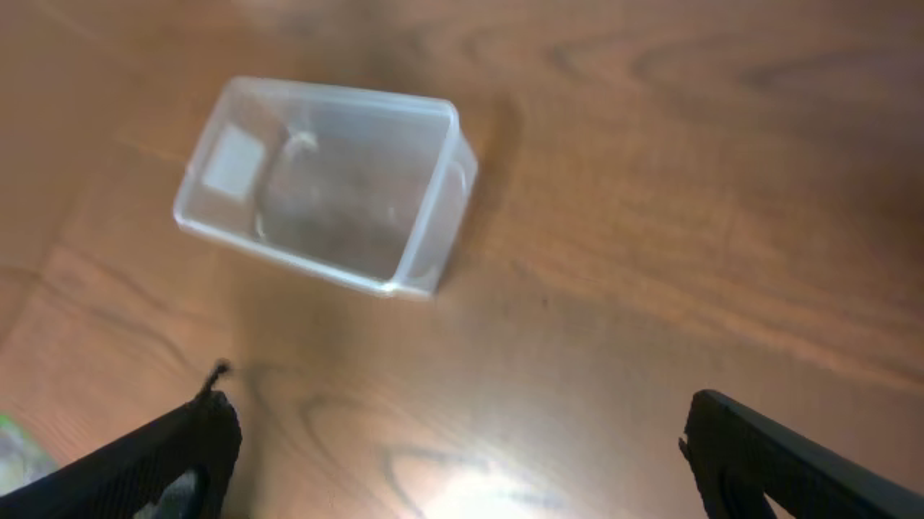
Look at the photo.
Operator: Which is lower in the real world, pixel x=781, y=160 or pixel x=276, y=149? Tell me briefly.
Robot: It's pixel x=781, y=160.
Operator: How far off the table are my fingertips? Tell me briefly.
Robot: The tips are 0.354 m up.
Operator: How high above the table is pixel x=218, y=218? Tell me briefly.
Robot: It's 0.061 m up.
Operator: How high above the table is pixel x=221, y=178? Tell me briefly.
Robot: Its height is 0.079 m.
